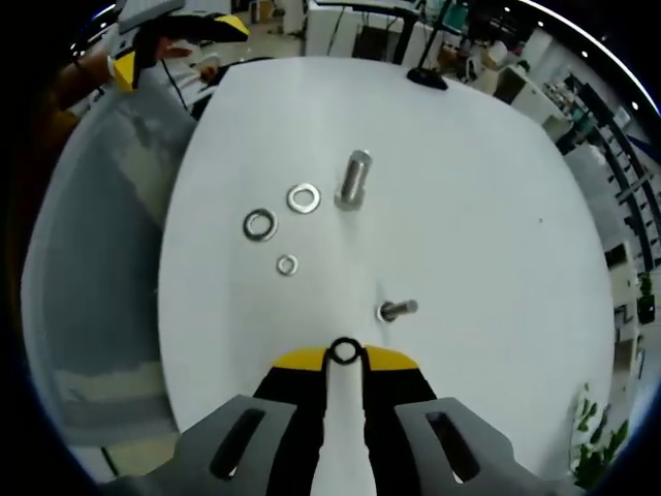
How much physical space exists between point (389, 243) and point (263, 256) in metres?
0.124

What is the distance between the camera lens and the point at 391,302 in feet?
0.646

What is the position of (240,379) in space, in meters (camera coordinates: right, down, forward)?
(-0.087, 0.113, 0.155)

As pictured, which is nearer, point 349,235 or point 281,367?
point 281,367

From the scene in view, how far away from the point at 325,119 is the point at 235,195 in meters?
0.171

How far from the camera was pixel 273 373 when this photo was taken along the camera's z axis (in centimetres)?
7.5

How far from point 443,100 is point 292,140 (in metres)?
0.366

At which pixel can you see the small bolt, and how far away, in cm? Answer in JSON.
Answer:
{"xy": [398, 310], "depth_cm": 15.3}

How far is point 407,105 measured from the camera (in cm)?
32.1

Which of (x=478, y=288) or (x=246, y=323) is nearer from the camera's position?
(x=246, y=323)

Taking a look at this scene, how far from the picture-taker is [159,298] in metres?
0.166

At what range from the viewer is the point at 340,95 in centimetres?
30.5

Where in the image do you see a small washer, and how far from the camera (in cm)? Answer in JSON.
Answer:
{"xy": [344, 350], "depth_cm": 17.6}

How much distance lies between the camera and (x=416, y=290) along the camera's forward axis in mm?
204

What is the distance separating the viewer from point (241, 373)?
0.516 ft

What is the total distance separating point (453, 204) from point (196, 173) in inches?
13.01

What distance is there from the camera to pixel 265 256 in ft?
0.646

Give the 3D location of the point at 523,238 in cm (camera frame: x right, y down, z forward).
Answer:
(29.0, -2.2, 25.5)

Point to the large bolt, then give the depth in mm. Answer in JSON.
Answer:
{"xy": [353, 182], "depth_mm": 190}

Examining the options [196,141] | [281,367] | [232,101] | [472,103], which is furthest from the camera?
[472,103]
